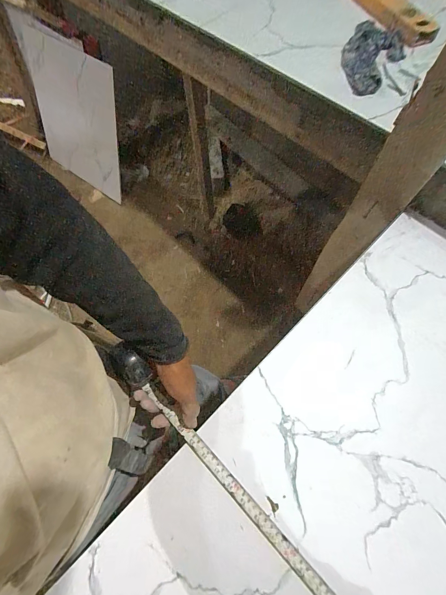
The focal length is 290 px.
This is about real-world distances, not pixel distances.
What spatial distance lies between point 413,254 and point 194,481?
531mm

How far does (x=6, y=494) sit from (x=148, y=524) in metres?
0.25

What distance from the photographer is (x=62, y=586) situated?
0.35 m

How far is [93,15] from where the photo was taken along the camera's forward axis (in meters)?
1.02

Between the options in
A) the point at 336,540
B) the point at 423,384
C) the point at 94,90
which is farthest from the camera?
the point at 94,90

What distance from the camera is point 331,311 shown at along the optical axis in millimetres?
483

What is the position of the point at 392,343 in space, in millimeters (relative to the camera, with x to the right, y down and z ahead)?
(274, 75, 468)

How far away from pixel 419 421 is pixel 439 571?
17.1 centimetres

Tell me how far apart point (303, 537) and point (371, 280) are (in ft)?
1.31

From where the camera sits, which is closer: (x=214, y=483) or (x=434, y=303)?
(x=214, y=483)

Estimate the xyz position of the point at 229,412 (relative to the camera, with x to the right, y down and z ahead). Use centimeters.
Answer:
(1.0, 17.1, 42.9)

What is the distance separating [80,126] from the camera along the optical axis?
5.059 feet

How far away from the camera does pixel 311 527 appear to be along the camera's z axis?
376 mm

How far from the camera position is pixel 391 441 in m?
0.41

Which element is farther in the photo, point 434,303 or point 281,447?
point 434,303

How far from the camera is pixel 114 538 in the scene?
376 millimetres

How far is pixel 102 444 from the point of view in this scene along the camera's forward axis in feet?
1.02

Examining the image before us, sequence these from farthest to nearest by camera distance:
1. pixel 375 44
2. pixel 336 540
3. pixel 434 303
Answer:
pixel 375 44 > pixel 434 303 > pixel 336 540

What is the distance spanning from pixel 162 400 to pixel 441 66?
60.6 centimetres

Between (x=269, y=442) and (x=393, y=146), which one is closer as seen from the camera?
(x=269, y=442)

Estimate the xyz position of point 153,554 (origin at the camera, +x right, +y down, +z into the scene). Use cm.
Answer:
(-8.9, 32.7, 36.8)

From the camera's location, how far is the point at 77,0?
1.01m

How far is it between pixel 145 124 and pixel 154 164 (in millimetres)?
200
